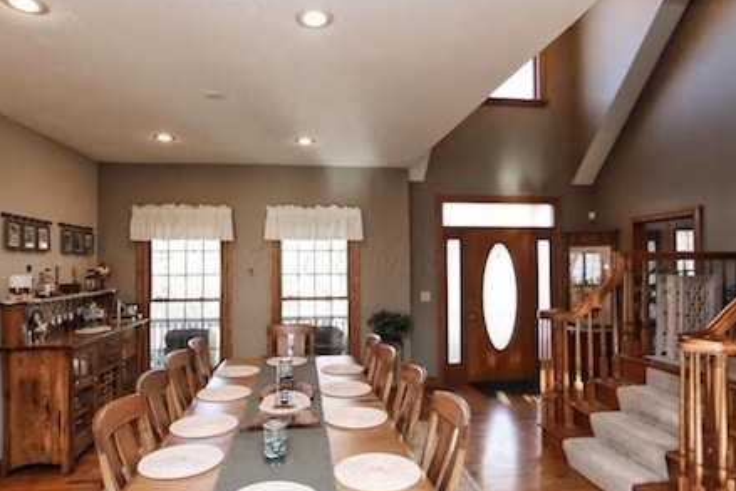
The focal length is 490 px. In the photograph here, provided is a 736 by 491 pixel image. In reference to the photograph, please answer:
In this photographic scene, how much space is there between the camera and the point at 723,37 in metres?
4.90

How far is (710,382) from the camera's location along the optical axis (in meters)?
2.72

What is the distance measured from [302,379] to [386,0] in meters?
2.22

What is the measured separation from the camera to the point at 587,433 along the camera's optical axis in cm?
392

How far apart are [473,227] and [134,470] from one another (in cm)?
522

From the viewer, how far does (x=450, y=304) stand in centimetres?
635

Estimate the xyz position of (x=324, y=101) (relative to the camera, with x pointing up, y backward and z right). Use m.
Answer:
(1.02, -3.48, -0.32)

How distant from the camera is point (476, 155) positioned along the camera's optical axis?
6472 mm

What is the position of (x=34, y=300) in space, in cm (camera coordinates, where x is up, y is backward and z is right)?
(-43, -365, -258)

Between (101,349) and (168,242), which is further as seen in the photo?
(168,242)

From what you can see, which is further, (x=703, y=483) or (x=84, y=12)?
(x=703, y=483)

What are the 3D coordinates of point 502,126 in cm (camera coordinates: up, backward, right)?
(156, -655, 175)

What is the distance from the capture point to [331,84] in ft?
10.4

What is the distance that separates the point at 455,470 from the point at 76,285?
13.5ft

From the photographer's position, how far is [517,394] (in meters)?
5.72

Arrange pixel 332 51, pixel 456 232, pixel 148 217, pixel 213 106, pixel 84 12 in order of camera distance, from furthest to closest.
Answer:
pixel 456 232 → pixel 148 217 → pixel 213 106 → pixel 332 51 → pixel 84 12

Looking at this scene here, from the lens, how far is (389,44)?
261 cm

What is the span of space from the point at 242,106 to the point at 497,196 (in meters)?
3.91

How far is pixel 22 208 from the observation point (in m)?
3.85

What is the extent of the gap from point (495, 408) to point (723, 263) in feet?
8.46

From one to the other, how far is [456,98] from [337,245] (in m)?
2.83

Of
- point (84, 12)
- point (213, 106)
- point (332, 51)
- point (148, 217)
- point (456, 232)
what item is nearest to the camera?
point (84, 12)
